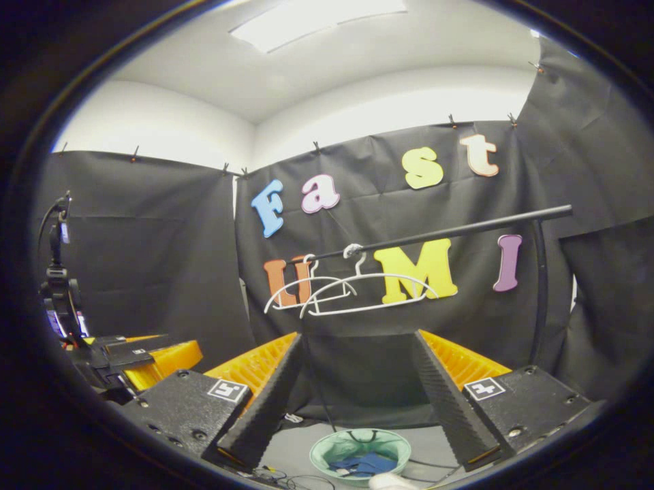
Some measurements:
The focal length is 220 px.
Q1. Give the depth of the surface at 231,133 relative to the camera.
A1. 1667 mm

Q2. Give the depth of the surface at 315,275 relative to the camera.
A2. 1103 mm

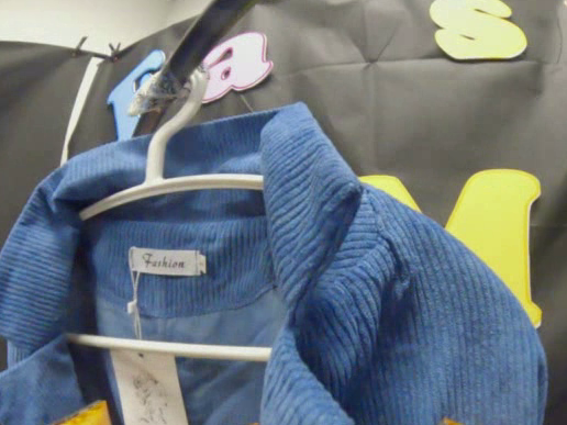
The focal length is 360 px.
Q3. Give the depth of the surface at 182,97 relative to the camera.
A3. 205 mm

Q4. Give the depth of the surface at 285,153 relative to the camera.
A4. 132 mm

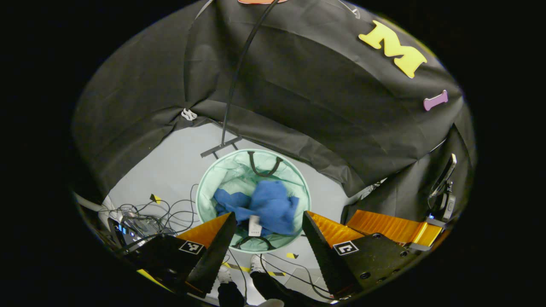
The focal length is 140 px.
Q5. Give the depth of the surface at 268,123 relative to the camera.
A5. 857 mm

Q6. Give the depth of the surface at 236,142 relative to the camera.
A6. 897 mm

